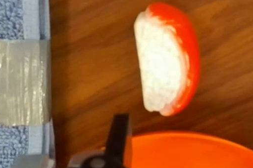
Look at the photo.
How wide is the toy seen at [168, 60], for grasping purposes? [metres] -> My estimate is 0.031 metres.
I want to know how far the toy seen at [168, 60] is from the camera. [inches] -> I'd estimate 7.0 inches.
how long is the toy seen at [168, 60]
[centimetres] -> It measures roughly 5.7 centimetres.
